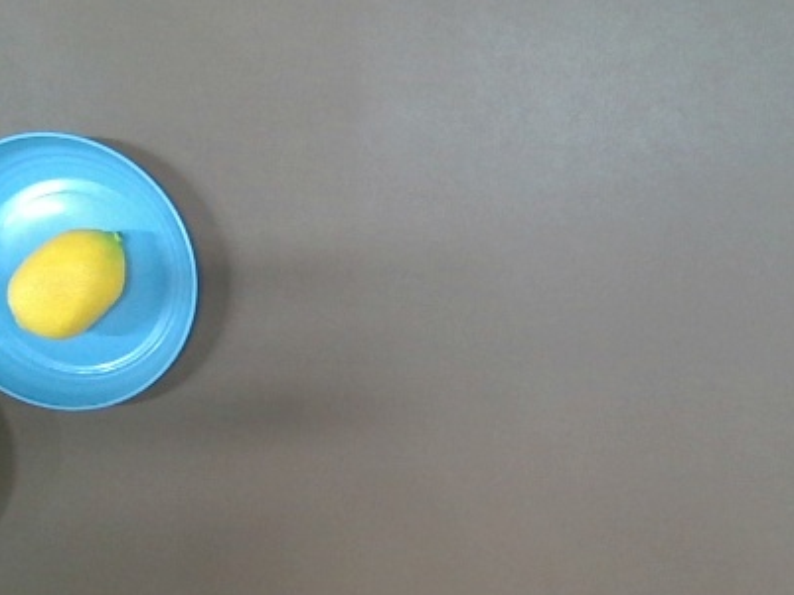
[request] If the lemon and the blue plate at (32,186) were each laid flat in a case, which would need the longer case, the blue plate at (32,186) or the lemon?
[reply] The blue plate.
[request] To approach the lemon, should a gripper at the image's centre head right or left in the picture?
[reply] Left.
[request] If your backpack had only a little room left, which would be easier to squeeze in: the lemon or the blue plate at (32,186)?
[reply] The lemon.
